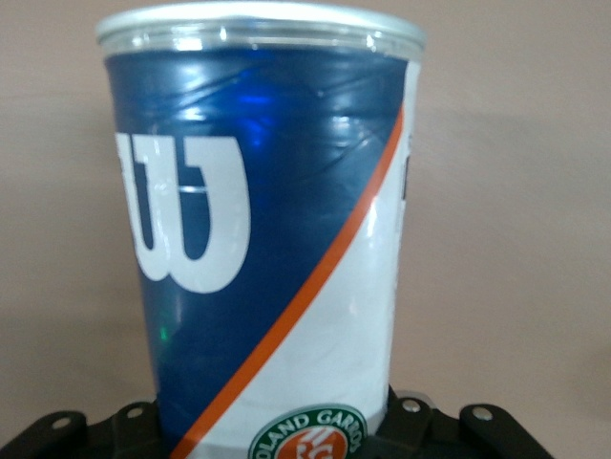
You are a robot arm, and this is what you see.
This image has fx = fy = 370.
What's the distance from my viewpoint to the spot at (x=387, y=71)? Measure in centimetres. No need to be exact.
8 centimetres.
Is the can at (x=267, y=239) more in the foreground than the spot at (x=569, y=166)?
Yes.
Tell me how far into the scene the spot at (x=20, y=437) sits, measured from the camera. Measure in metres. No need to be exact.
0.10 metres.
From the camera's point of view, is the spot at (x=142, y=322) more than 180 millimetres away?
Yes.
